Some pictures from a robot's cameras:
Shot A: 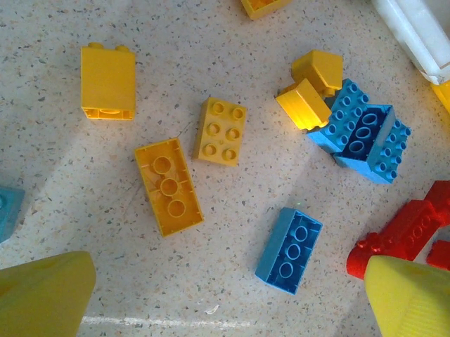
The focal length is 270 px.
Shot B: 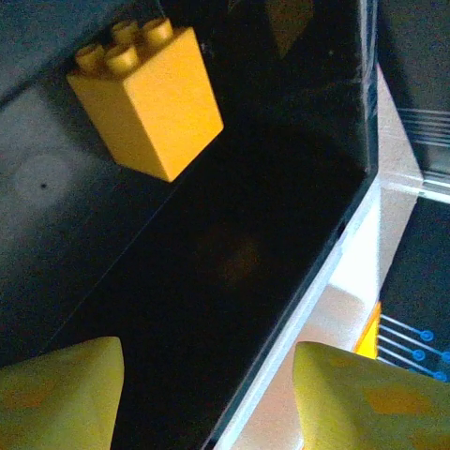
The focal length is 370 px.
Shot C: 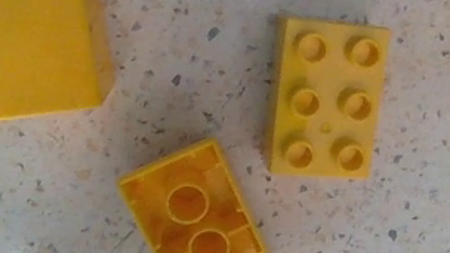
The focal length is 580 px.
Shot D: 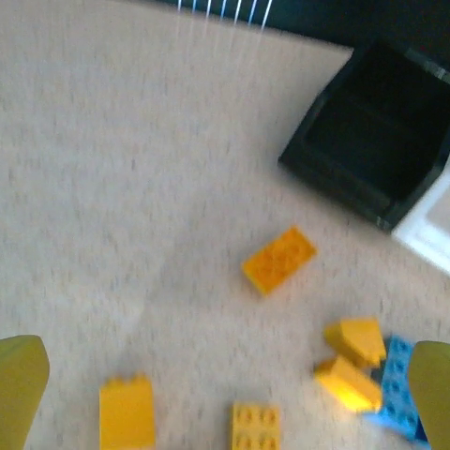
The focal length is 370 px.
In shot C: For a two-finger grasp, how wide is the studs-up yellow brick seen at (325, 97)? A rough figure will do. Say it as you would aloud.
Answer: thirty-two millimetres
